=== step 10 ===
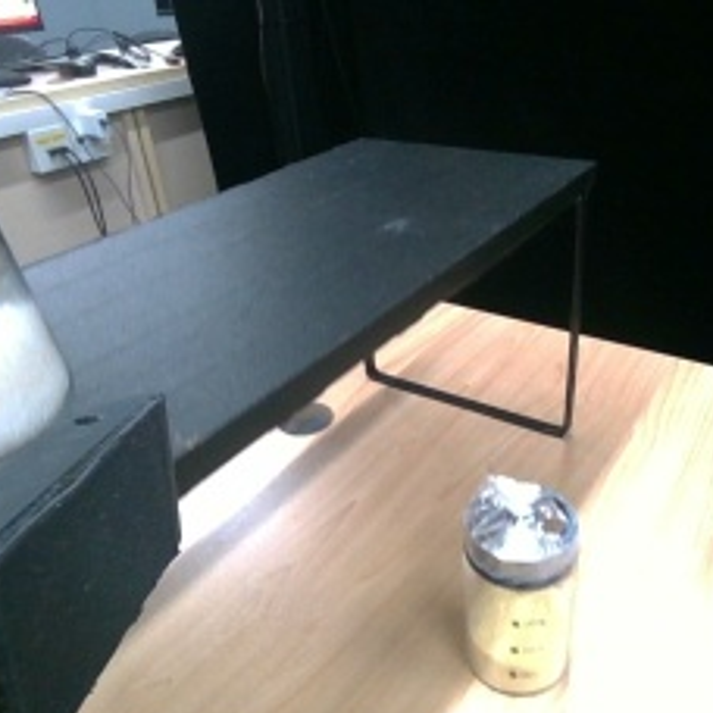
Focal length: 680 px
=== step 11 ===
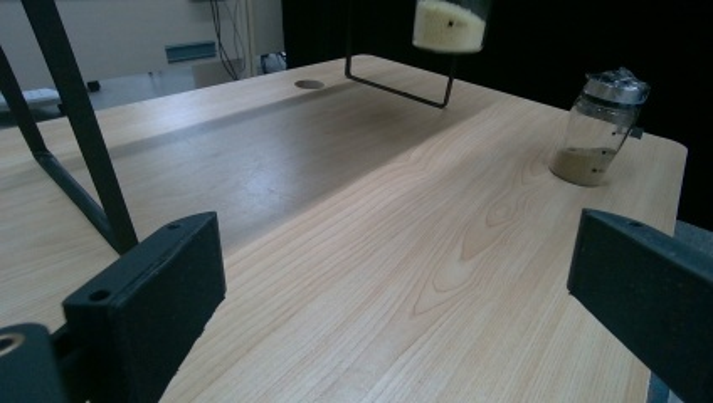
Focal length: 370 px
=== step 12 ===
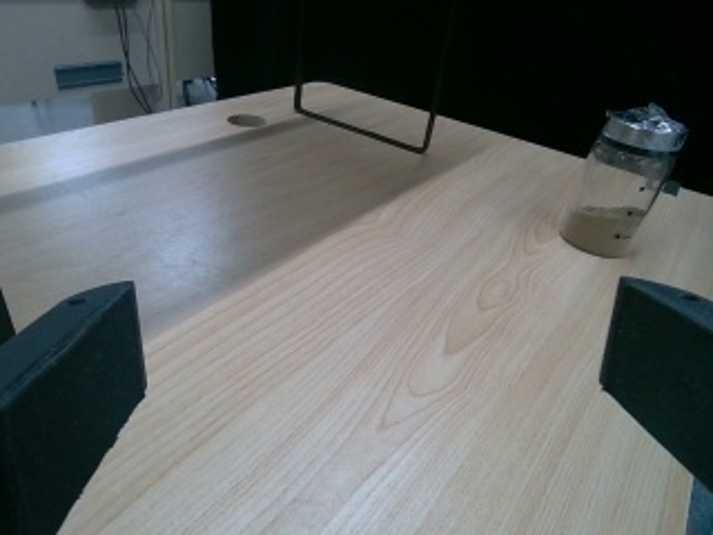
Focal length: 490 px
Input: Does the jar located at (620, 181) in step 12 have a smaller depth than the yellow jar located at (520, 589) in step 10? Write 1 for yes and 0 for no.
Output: 0
